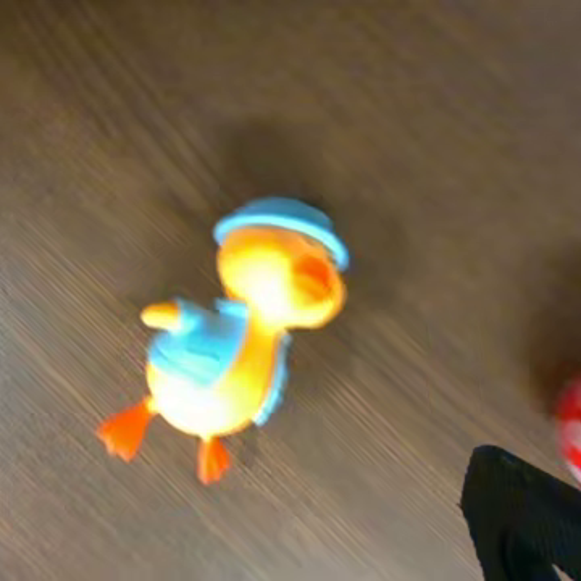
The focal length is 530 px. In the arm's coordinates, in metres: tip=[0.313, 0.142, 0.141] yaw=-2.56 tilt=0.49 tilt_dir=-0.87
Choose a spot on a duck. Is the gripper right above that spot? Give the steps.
Duck: pixel (217, 349)
Going straight down, the gripper lands at: (236, 388)
Offset right in the picture ≈ -0.007 m
Offset up in the picture ≈ 0.014 m
Picture right, in the arm's axes = (cos(yaw), sin(yaw)) = (cos(-2.56), sin(-2.56)) = (-0.836, -0.549)
Picture up, in the arm's axes = (-sin(yaw), cos(yaw)) = (0.549, -0.836)
Move = offset right · picture right + offset up · picture up = -0.007 · (-0.836, -0.549) + 0.014 · (0.549, -0.836) = (0.014, -0.008) m
Goal = tip + move = (0.313, 0.142) + (0.014, -0.008) = (0.327, 0.134) m
Distance to move = √(0.014² + (-0.008)²) = 0.016 m
Lined up (within 0.02 m)? 0.016 < 0.02, so yes
